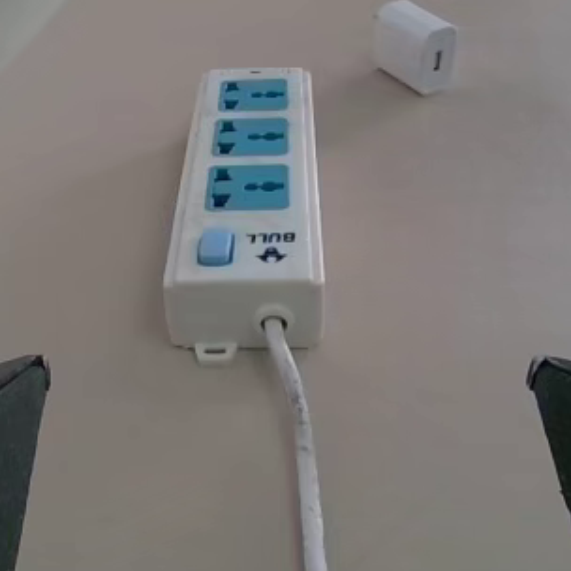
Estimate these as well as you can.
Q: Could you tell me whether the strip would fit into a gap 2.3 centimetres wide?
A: no
